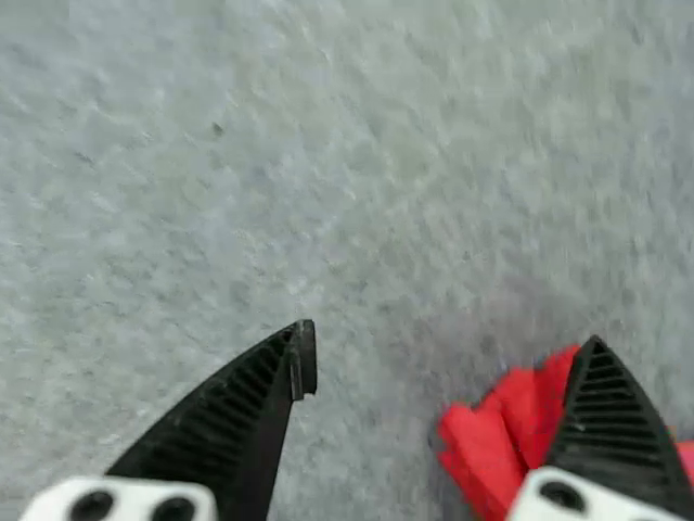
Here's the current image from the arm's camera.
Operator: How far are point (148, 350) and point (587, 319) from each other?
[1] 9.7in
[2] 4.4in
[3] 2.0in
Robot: 1
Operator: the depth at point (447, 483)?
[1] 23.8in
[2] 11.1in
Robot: 2
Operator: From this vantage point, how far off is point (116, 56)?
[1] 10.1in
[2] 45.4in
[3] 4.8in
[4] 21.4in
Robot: 1
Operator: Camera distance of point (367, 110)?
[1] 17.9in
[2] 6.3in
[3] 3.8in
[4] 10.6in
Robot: 4
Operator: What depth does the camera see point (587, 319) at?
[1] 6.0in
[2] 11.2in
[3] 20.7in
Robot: 2
